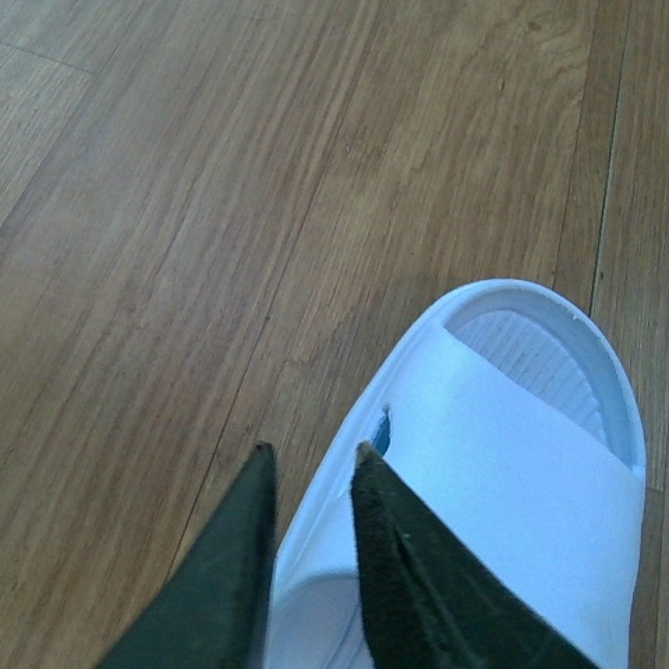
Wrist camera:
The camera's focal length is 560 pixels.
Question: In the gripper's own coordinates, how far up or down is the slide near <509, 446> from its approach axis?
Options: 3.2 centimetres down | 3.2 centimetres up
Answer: 3.2 centimetres down

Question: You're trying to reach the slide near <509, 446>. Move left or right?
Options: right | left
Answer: right

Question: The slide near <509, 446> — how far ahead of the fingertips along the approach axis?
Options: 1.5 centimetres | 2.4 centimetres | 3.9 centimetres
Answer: 3.9 centimetres

